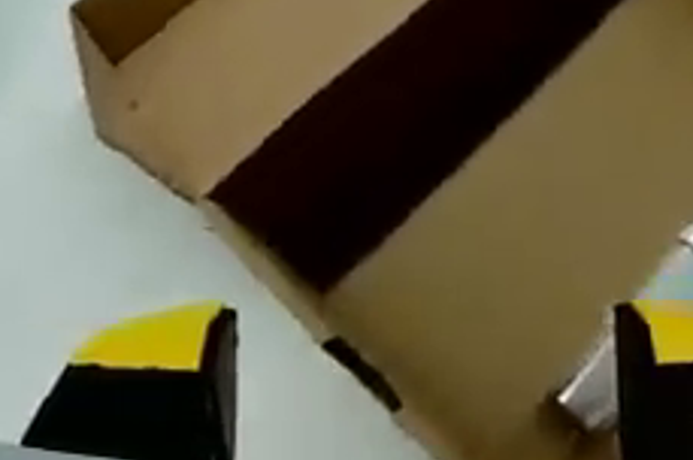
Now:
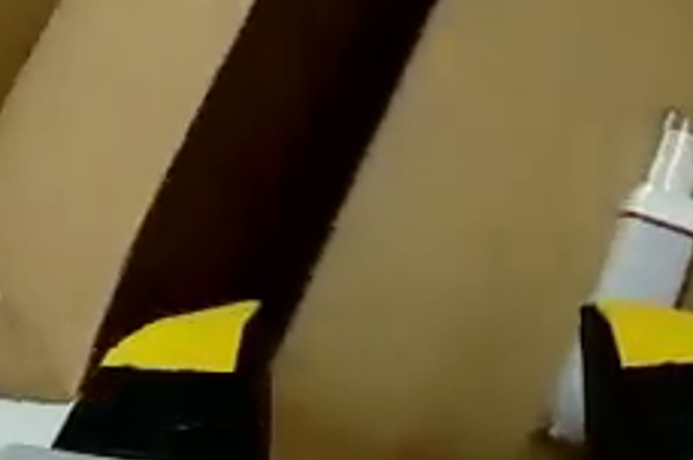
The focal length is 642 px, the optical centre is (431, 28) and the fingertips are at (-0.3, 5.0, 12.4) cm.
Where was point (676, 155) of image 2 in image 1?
out of view
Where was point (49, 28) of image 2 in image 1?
out of view
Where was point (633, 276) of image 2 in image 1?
[673, 290]
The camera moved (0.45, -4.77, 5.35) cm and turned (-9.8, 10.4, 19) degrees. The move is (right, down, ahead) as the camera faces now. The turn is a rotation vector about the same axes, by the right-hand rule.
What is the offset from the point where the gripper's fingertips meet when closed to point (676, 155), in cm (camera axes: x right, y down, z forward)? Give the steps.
In image 1: out of view, so can't triangulate
Depth ≈ 20.7 cm
Right of the camera ≈ 8.5 cm
Down from the camera ≈ 4.4 cm
From the fingertips = (right, down, depth) - fingertips = (8.5, 4.4, 20.7) - (-0.3, 5.0, 12.4) = (8.8, -0.6, 8.3) cm
Is that point where the fingertips would close? no
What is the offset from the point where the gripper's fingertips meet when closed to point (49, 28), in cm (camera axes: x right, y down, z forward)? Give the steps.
In image 1: out of view, so can't triangulate
Depth ≈ 24.9 cm
Right of the camera ≈ -17.0 cm
Down from the camera ≈ 0.0 cm
From the fingertips = (right, down, depth) - fingertips = (-17.0, 0.0, 24.9) - (-0.3, 5.0, 12.4) = (-16.7, -5.0, 12.5) cm
Is that point where the fingertips would close? no
